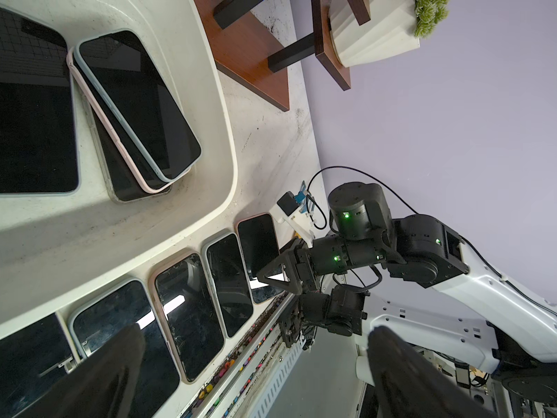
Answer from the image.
Distance of the stacked phones at <135, 109> from the lens, in cm? Roughly is fine. Don't use digits.
Answer: twenty-four centimetres
Distance of the surface at <530, 156> from the lens, in cm? Roughly is fine. Don't use digits.
Answer: fifty-four centimetres
Distance of the surface at <29, 127> from the lens, in cm? Roughly is fine. Don't use digits.
Answer: nineteen centimetres
Distance of the surface at <514, 247> from the lens, in cm? Roughly is fine. Don't use digits.
Answer: sixty centimetres
Distance of the surface at <447, 117> from the lens, in cm? Roughly is fine. Don't use digits.
Answer: fifty-nine centimetres
Distance of the surface at <36, 332> from the lens, in cm? Roughly is fine. Don't use digits.
Answer: eighteen centimetres
Looking at this photo, is the surface at <39, 39> farther from the camera than the surface at <169, 303>? True or false?
Answer: false
